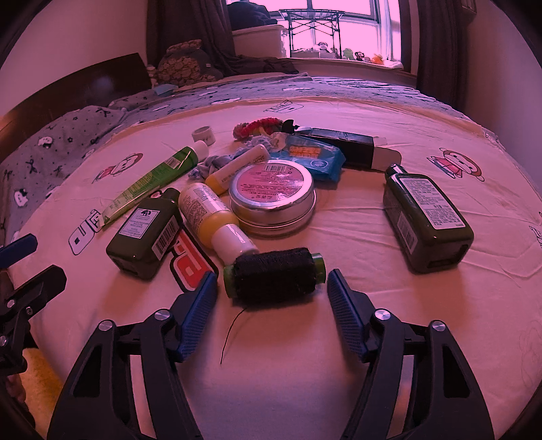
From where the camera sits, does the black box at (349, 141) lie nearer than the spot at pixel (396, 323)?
no

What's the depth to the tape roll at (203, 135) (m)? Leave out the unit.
0.281

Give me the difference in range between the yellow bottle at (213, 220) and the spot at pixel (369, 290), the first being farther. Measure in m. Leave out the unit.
0.025

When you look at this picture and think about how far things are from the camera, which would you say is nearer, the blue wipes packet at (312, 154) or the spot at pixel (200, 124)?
blue wipes packet at (312, 154)

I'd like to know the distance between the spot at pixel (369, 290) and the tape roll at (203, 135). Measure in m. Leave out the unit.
0.290

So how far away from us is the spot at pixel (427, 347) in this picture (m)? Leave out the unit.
0.052

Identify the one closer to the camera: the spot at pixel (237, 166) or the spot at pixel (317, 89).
spot at pixel (237, 166)

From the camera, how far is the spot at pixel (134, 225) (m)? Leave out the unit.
0.134

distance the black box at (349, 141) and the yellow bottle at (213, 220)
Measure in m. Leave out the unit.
0.157

